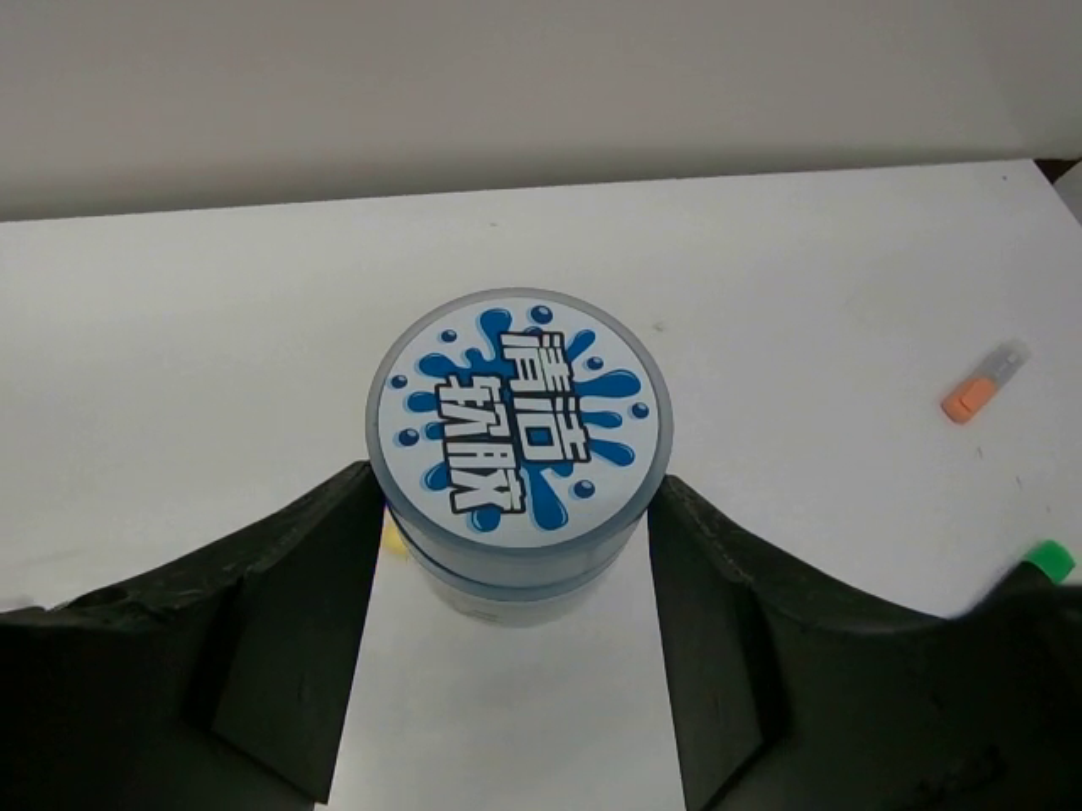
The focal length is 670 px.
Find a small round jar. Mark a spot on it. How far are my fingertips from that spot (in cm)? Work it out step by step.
Where the fingertips would meet: pixel (513, 486), depth ≈ 14.9 cm
Small round jar: pixel (519, 426), depth ≈ 13.5 cm
Forward = object depth - fingertip depth = 13.5 - 14.9 = -1.4 cm
Right of the fingertips ≈ 0.2 cm
Down from the fingertips ≈ -1.4 cm
Straight-line distance = √(forward² + right² + down²) = √((-1.4)² + 0.2² + (-1.4)²) = 2.0 cm
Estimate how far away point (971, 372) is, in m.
0.561
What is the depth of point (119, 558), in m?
0.360
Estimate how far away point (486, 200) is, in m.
0.526
